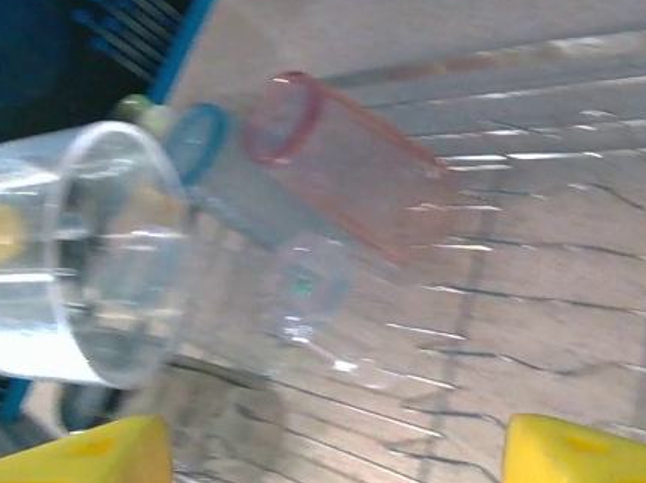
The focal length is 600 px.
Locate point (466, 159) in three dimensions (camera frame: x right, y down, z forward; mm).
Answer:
(111, -63, 456)

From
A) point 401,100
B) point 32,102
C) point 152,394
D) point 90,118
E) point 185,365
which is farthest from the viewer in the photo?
point 90,118

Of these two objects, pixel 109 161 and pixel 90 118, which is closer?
pixel 109 161

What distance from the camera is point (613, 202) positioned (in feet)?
1.217

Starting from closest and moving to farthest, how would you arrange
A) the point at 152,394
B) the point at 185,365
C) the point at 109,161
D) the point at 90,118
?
the point at 109,161
the point at 152,394
the point at 185,365
the point at 90,118

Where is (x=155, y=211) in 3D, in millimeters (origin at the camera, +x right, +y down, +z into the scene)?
(-57, -10, 201)

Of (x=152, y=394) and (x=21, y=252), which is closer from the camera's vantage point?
(x=21, y=252)

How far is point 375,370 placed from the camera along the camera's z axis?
0.434 meters

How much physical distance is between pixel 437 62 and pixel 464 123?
0.077 m

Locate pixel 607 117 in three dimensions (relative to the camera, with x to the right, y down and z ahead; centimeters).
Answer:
(19.2, -8.4, 39.6)

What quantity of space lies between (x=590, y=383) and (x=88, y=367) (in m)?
0.281

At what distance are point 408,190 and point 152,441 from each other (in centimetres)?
36.9

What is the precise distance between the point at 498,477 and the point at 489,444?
1.9cm

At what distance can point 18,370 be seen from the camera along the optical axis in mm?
177

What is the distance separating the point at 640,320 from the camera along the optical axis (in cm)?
33.5

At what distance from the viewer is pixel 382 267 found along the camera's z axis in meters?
0.366

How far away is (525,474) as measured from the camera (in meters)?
0.085

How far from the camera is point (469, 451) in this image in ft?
1.203

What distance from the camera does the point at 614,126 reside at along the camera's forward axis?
0.389m

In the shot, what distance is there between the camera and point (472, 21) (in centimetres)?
51.1

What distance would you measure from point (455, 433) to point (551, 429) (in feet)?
1.029

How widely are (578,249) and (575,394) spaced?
0.091 metres

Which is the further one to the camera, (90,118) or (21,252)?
(90,118)
